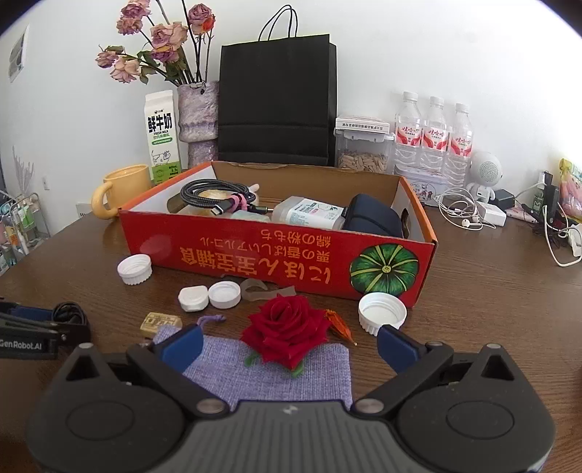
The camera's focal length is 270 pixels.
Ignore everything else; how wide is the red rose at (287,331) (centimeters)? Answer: 4.7 cm
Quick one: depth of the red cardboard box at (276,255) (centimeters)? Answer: 23.6 cm
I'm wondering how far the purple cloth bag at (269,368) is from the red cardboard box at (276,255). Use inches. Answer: 3.9 in
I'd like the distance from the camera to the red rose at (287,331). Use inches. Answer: 6.7 in
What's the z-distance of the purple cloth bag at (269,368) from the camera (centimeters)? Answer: 17.8 cm
